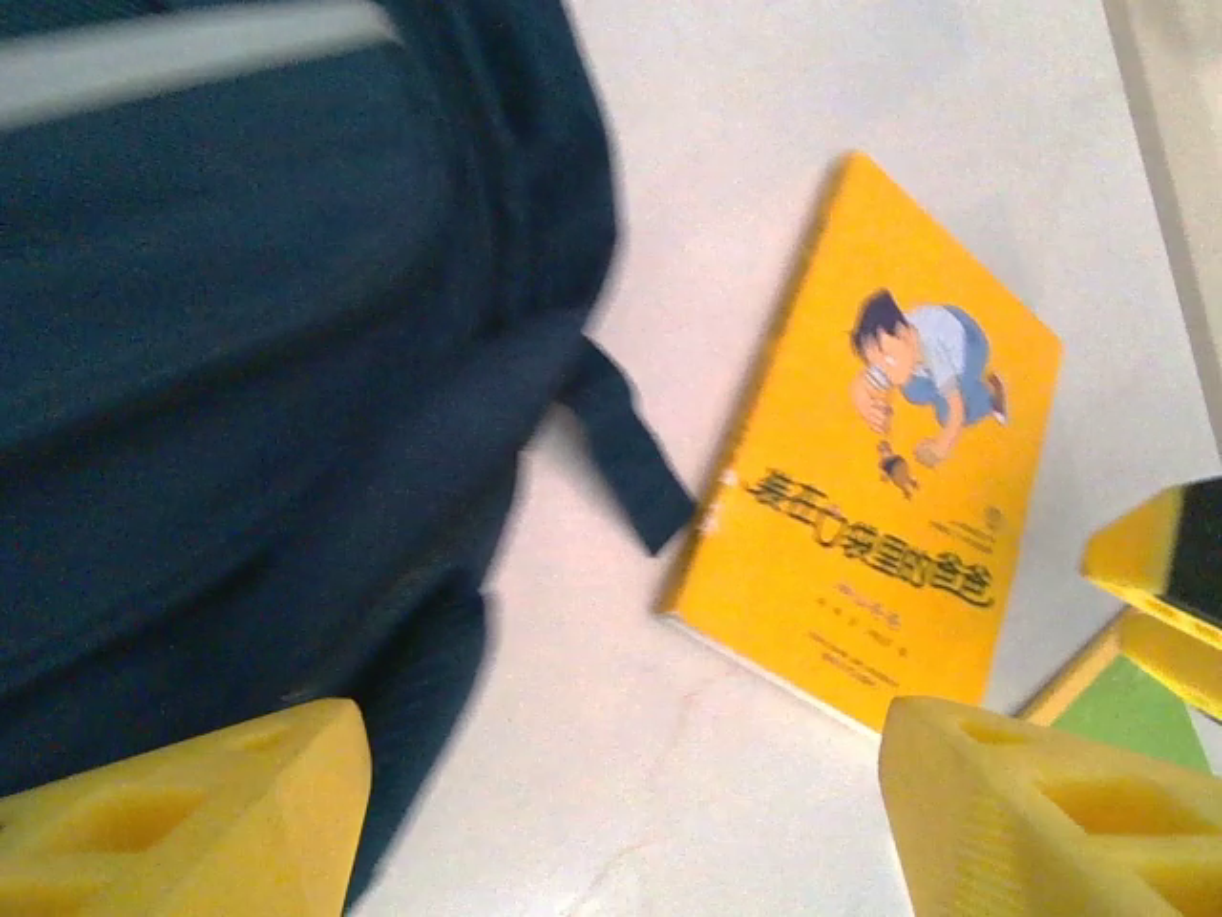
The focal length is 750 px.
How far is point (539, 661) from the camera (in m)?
0.225
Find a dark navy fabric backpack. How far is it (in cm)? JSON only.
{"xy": [302, 276], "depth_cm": 15.2}
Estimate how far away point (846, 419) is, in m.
0.284
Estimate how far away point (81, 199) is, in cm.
12.8
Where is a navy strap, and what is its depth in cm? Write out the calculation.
Pixel: (625, 449)
Opposite edges: (597, 461), (650, 432)
Span in the image = √((650 - 597)² + (461 - 432)²) = 60 px
Real span ≈ 2.0 cm
Depth = focal length × real span / span in the image = 750 × 2.0 / 60 = 25.0 cm
